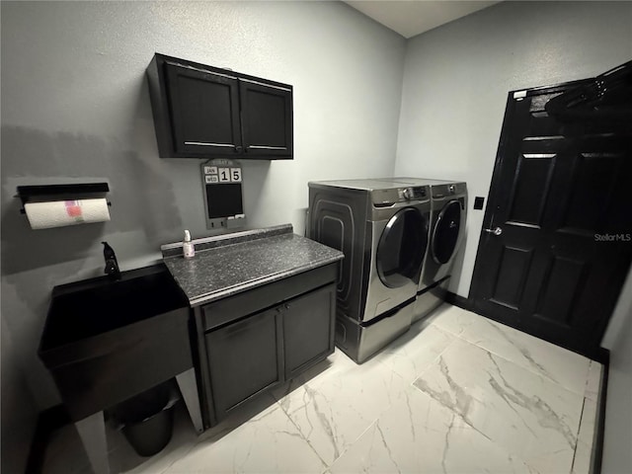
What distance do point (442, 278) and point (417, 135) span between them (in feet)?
5.09

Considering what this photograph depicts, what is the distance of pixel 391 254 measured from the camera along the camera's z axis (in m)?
2.13

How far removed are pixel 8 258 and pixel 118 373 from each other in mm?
782

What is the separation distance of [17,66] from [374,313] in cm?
228

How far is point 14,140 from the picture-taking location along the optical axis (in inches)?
43.4

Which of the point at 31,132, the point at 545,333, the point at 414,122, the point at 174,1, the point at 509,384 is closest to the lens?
the point at 31,132

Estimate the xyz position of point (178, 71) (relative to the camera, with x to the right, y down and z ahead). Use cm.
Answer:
(-64, -77, 117)

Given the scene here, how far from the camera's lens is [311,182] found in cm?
208

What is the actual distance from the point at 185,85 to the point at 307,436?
197cm

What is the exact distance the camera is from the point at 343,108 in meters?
2.26

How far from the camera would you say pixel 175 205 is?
156 centimetres

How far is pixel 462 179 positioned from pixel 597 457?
6.79 feet

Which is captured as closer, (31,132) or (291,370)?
(31,132)

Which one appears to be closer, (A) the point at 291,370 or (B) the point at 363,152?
(A) the point at 291,370

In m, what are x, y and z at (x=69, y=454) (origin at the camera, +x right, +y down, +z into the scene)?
(-1.29, 1.14, 1.31)

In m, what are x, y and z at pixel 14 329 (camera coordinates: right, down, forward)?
(-1.48, 0.45, 1.23)

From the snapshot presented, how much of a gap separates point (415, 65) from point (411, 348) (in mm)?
2785

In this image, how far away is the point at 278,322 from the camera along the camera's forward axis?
1425mm

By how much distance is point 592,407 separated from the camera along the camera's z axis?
1.59 meters

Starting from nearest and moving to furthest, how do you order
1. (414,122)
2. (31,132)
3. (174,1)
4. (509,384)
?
(31,132) → (174,1) → (509,384) → (414,122)

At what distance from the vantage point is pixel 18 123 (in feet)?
3.62

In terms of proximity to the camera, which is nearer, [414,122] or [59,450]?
[59,450]

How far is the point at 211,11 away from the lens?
57.8 inches
